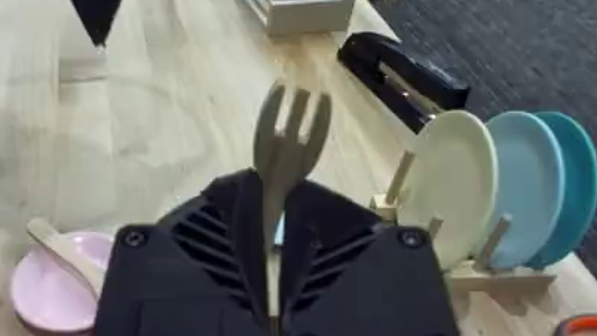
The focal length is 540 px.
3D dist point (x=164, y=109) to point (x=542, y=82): 1.896 meters.
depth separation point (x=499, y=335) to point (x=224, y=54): 0.253 meters.
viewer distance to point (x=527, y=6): 2.665 meters.
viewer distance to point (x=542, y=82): 2.092 meters.
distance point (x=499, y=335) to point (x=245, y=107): 0.314 meters.
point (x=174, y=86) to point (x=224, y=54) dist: 0.096 meters.
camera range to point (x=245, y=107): 0.556 meters.
